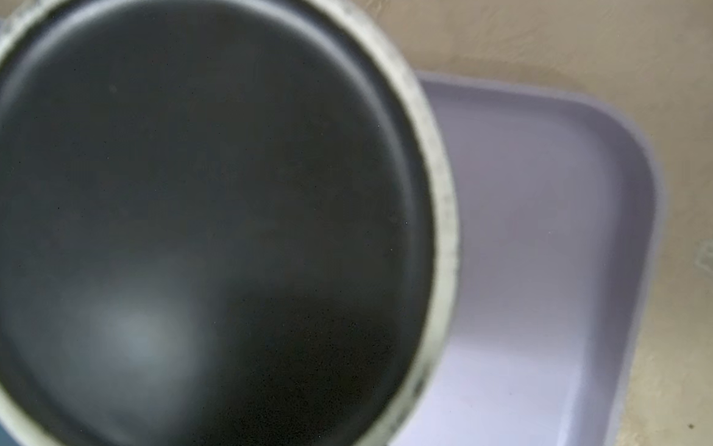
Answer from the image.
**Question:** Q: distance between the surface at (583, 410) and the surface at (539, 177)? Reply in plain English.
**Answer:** Just about 7.8 centimetres.

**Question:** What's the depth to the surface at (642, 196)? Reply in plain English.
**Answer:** Roughly 15.4 centimetres from the viewpoint.

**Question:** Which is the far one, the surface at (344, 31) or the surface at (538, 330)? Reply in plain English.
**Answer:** I think the surface at (538, 330).

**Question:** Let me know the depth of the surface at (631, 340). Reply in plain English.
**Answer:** Roughly 15.5 centimetres from the viewpoint.

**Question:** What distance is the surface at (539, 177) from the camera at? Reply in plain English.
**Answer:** Maybe 15.7 centimetres.

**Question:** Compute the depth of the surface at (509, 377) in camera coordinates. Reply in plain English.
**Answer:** Approximately 16.4 centimetres.

